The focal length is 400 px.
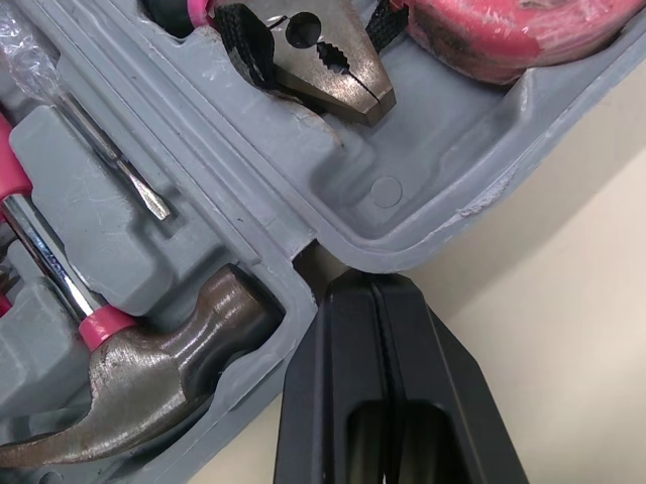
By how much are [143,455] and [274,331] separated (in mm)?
47

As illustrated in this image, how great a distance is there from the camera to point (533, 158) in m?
0.081

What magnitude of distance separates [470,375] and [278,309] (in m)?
0.044

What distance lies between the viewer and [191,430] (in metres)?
0.088

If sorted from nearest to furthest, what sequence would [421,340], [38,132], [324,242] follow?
[421,340]
[324,242]
[38,132]

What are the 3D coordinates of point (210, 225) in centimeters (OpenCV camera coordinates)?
(-2.8, -0.4, 9.8)

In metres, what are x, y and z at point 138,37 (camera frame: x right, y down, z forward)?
(-0.052, -0.057, 0.109)

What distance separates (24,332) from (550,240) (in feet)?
0.444

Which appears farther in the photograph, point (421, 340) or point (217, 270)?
point (217, 270)

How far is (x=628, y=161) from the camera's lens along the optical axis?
98 mm

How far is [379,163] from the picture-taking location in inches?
3.83

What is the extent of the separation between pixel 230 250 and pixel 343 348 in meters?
0.041

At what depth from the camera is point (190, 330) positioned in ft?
0.307

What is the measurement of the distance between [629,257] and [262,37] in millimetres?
100

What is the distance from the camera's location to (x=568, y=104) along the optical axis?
8.4 cm

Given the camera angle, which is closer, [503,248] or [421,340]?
[421,340]

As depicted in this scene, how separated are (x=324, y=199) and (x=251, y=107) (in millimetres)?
30

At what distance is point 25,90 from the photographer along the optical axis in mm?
119

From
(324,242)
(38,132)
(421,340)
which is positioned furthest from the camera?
(38,132)

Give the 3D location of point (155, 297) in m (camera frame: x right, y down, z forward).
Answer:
(-0.043, 0.014, 0.100)

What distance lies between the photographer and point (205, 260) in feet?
0.328

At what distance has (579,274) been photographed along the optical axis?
9.6 cm
